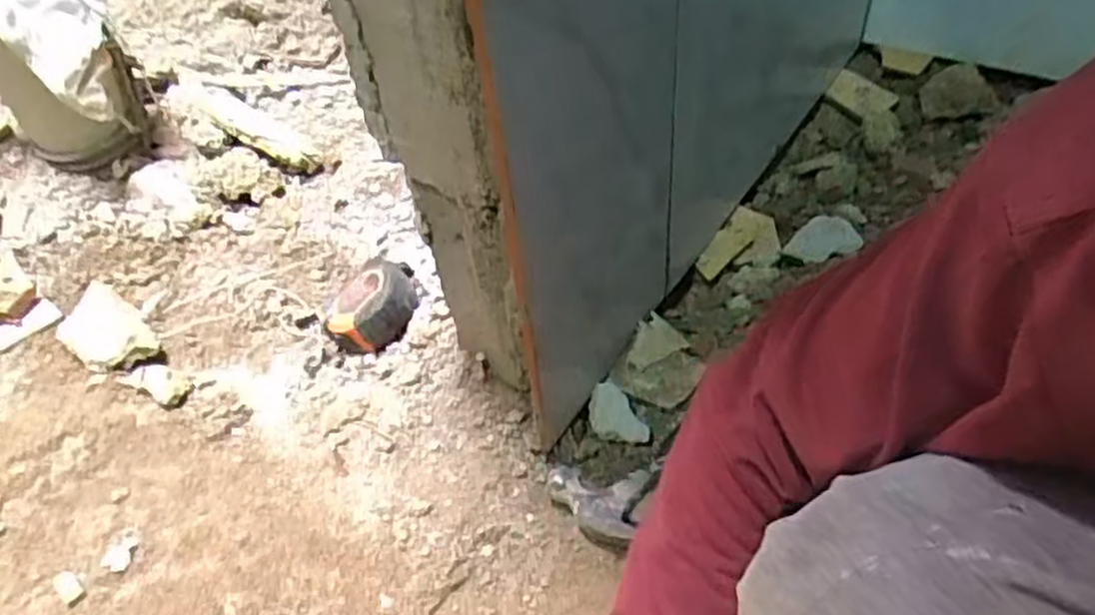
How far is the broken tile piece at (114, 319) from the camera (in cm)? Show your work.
Endpoints: (84, 292), (157, 355)
Physical size ≈ 9.2 cm
Apparent size = sqrt((157 - 84)^2 + (355 - 292)^2) = 96 px
Focal length ≈ 790 px
Depth = focal length * physical size / apparent size = 790 * 9.2 / 96 = 75.7 cm
